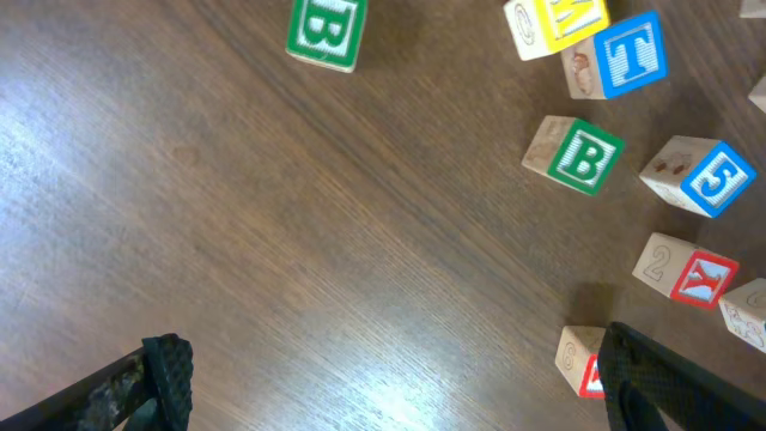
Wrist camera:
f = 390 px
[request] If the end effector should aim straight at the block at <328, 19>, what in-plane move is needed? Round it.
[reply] 2 centimetres to the left / 7 centimetres up
